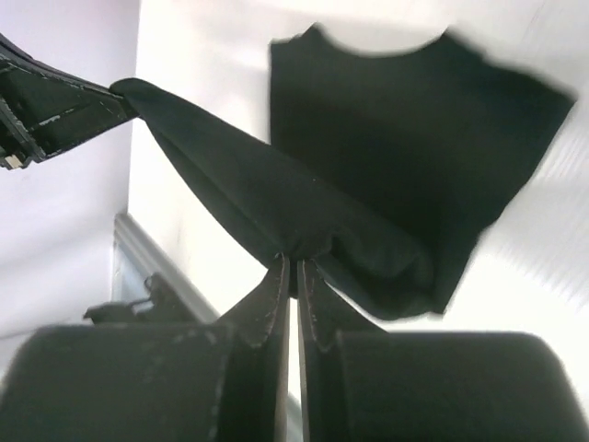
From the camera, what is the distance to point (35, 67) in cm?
25.3

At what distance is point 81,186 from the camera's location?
2.329 feet

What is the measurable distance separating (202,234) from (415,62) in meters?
0.381

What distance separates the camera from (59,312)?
805mm

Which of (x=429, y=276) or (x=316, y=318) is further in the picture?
(x=429, y=276)

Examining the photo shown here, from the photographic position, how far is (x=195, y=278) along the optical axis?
580 mm

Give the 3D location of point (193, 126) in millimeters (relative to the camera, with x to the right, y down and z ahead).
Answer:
(-72, -60, 241)

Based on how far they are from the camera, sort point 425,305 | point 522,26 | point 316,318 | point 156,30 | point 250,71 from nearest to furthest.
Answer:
point 316,318
point 522,26
point 425,305
point 250,71
point 156,30

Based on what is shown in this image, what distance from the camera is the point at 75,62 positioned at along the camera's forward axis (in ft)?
1.974

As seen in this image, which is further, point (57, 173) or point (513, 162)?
point (57, 173)

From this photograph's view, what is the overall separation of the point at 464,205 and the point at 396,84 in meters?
0.117

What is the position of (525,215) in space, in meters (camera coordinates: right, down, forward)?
(0.158, 0.000, 0.250)

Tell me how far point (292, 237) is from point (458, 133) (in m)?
0.176

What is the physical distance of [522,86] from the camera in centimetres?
24.4

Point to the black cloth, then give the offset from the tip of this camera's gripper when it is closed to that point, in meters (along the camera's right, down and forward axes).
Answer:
(405,148), offset (0.089, -0.073, 0.151)

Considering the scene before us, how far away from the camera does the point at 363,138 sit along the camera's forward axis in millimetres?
328

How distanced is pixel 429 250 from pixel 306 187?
142 millimetres

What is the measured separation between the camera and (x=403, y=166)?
302 millimetres
